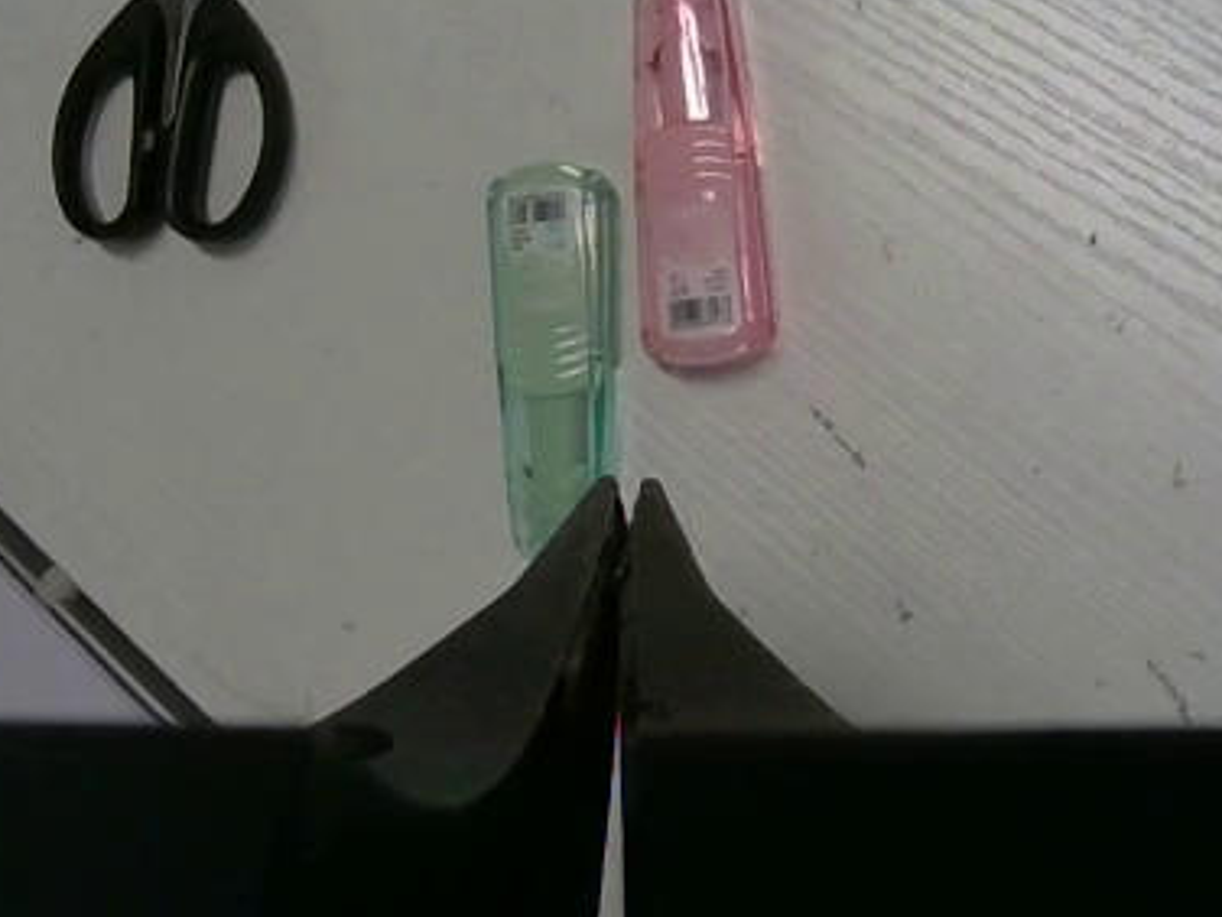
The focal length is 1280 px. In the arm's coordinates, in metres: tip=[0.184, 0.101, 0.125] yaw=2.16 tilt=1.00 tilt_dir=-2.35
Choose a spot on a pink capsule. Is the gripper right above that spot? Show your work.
Pink capsule: pixel (703, 284)
Going straight down, the gripper lands at: (816, 496)
Gap right in the image ≈ -0.020 m
Gap up in the image ≈ 0.042 m
Image right, in the arm's axes = (cos(yaw), sin(yaw)) = (cos(2.16), sin(2.16)) = (-0.556, 0.831)
Image up, in the arm's axes = (-sin(yaw), cos(yaw)) = (-0.831, -0.556)
Move = gap right × image right + gap up × image up = -0.020 × (-0.556, 0.831) + 0.042 × (-0.831, -0.556) = (-0.024, -0.040) m
New position = tip + move = (0.184, 0.101) + (-0.024, -0.040) = (0.160, 0.061) m
Length of the move = √((-0.024)² + (-0.040)²) = 0.047 m
Lined up (within 0.02 m)? 0.047 ≥ 0.02, so no
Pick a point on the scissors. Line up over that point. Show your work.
Scissors: pixel (183, 37)
Going straight down, the gripper lands at: (816, 496)
Gap right in the image ≈ -0.154 m
Gap up in the image ≈ 0.108 m
Image right, in the arm's axes = (cos(yaw), sin(yaw)) = (cos(2.16), sin(2.16)) = (-0.556, 0.831)
Image up, in the arm's axes = (-sin(yaw), cos(yaw)) = (-0.831, -0.556)
Move = gap right × image right + gap up × image up = -0.154 × (-0.556, 0.831) + 0.108 × (-0.831, -0.556) = (-0.004, -0.188) m
New position = tip + move = (0.184, 0.101) + (-0.004, -0.188) = (0.180, -0.087) m
Length of the move = √((-0.004)² + (-0.188)²) = 0.188 m
Lined up before the move (within 0.02 m)? 0.188 ≥ 0.02, so no
